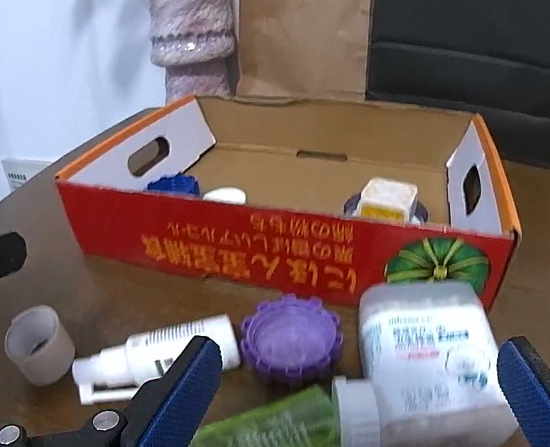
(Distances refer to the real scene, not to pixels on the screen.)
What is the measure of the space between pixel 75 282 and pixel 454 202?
32.3cm

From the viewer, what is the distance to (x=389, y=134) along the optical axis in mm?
387

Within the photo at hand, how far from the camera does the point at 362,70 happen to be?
47.2 centimetres

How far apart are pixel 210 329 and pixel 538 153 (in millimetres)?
429

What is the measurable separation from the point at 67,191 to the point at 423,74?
392mm

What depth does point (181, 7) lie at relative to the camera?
1.543ft

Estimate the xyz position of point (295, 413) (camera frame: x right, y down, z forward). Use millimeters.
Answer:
(6, 78, 147)

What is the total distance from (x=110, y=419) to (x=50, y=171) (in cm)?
51.2

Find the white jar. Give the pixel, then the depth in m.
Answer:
(429, 359), 0.148 m

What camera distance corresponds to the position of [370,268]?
0.690 ft

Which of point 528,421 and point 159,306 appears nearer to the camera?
point 528,421

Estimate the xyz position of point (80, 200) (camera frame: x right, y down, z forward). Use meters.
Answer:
(-0.150, -0.018, 0.269)

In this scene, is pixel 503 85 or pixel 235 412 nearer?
pixel 235 412

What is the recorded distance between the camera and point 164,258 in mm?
271

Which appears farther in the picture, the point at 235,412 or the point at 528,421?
the point at 235,412

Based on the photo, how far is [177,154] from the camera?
1.339 ft

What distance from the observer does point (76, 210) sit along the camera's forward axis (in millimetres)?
280

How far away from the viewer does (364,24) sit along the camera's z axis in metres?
0.447
